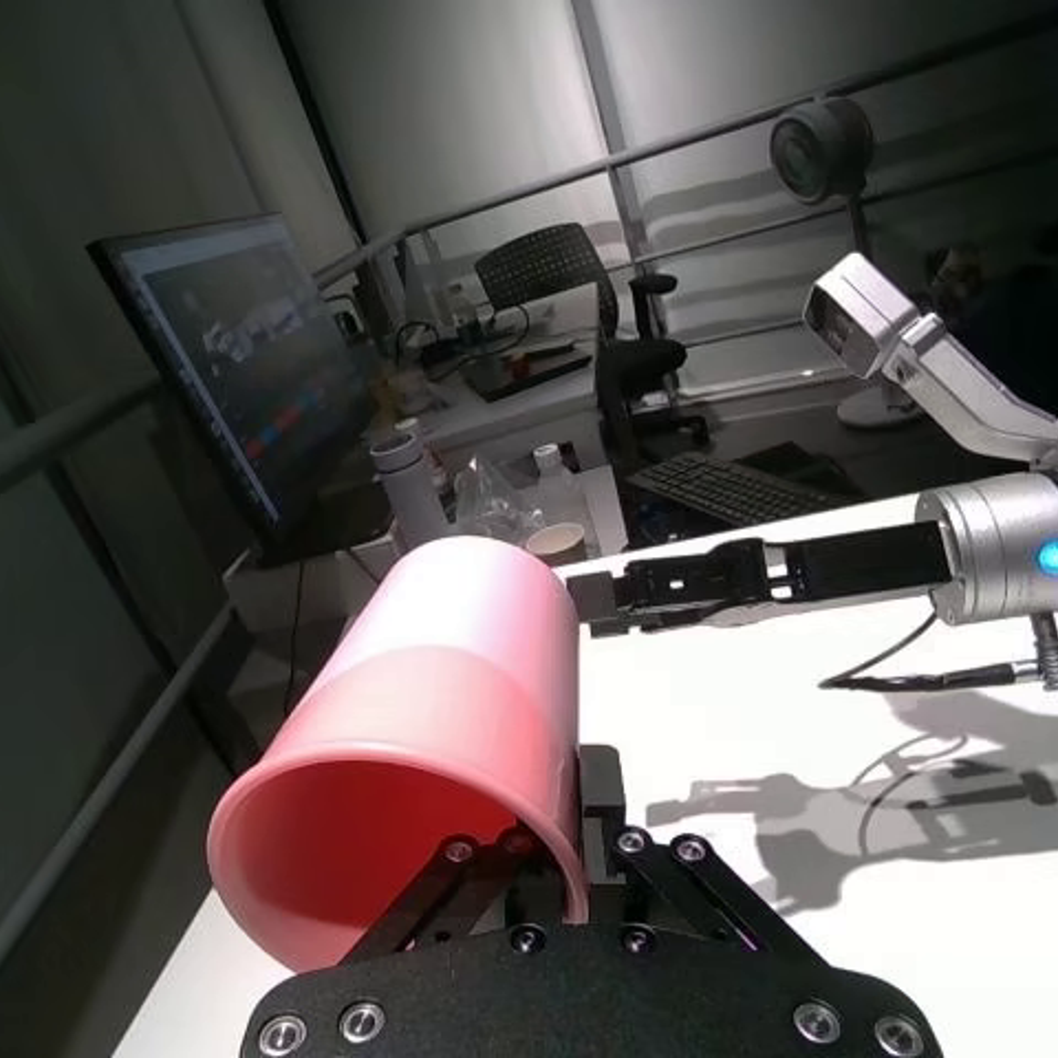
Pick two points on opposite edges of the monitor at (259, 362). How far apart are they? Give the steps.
Real size: about 35.8 cm
Edges: (182, 230), (326, 477)
Size in pixels = sqrt((326 - 182)^2 + (477 - 230)^2) = 286 px
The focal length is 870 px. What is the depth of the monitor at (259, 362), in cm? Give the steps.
Depth = focal length * real size / size in pixels = 870 * 35.8 / 286 = 108.9 cm
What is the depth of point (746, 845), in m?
0.431
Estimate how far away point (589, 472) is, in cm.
145.3
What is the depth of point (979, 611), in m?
0.334
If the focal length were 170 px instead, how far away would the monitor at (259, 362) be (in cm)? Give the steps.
Depth = focal length * real size / size in pixels = 170 * 35.8 / 286 = 21.3 cm
